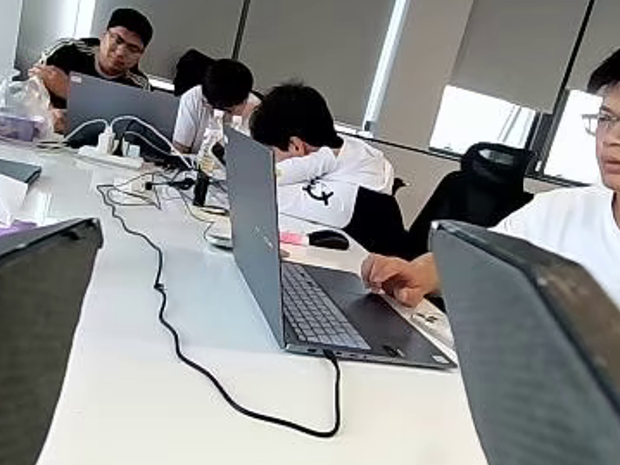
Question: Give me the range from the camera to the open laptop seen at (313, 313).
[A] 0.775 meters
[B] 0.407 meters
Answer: [A] 0.775 meters

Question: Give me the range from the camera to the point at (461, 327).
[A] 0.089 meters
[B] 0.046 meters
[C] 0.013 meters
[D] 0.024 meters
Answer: [A] 0.089 meters

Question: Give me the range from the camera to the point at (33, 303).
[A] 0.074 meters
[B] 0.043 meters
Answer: [A] 0.074 meters

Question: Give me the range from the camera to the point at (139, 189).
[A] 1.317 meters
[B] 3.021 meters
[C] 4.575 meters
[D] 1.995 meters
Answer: [A] 1.317 meters

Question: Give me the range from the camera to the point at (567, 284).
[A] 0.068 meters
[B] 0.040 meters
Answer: [A] 0.068 meters

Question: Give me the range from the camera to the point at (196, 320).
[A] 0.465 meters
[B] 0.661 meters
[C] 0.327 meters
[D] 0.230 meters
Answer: [B] 0.661 meters

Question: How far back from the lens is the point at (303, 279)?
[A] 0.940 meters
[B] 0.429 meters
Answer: [A] 0.940 meters

